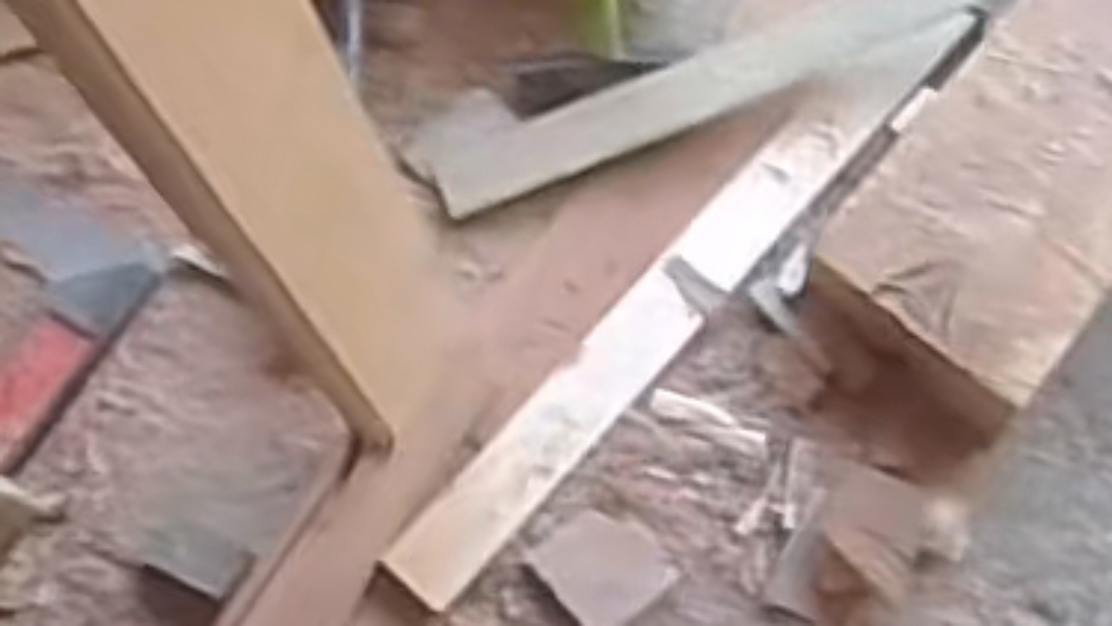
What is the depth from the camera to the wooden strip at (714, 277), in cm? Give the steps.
Edges: (963, 16), (419, 605)
Real span across the view ≈ 38.1 cm
Span in the image = sqrt((963 - 419)^2 + (605 - 16)^2) = 802 px
Focal length ≈ 1670 px
Distance from the camera = focal length * real span / span in the image = 1670 * 38.1 / 802 = 79.3 cm
